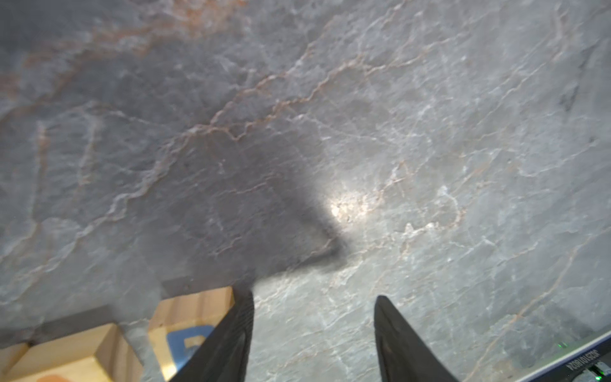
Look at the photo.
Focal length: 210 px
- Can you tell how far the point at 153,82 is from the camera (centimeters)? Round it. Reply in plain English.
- 7 centimetres.
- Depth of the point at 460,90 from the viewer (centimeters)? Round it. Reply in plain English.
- 10 centimetres or so.
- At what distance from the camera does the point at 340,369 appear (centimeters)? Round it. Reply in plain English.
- It's about 14 centimetres away.
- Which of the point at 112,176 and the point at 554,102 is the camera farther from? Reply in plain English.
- The point at 554,102 is farther.
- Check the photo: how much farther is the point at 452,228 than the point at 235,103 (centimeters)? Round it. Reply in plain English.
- Depth difference is 5 centimetres.
